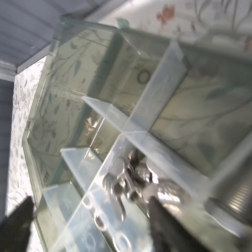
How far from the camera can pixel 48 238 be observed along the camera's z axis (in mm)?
202

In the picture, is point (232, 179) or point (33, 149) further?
point (33, 149)

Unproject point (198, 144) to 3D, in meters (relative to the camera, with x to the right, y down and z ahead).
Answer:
(0.063, 0.016, 0.149)

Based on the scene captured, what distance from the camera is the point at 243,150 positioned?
5.17 inches

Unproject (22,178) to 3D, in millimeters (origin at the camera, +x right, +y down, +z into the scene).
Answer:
(-292, 142, 348)

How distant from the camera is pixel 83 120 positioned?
17.7 centimetres

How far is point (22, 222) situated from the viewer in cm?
7.4

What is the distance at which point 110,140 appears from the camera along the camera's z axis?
0.653 ft

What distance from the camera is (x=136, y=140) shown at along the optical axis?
12.2cm

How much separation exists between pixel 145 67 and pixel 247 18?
0.083 meters

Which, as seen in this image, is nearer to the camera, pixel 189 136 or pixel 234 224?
pixel 234 224

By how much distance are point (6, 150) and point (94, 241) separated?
510 mm

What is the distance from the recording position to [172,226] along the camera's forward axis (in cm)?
8.4

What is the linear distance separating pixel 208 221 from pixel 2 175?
2.069ft

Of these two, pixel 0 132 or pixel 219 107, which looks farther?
pixel 0 132

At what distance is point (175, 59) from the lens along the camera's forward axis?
12.1 centimetres

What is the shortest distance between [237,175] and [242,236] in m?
0.036
